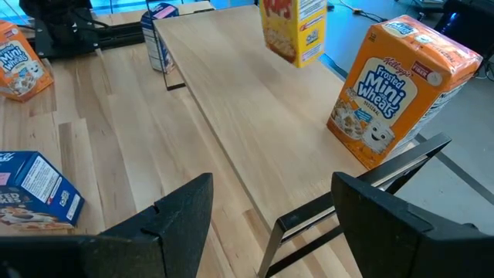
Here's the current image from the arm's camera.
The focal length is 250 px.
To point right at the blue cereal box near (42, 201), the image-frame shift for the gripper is down.
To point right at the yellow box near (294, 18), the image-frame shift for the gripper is up.
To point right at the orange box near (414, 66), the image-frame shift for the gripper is up.
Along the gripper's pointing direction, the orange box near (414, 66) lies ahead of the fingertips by 9.3cm.
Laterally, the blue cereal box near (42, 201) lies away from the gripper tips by 24.4cm to the left.
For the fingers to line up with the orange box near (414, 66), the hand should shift 10.8cm to the right.
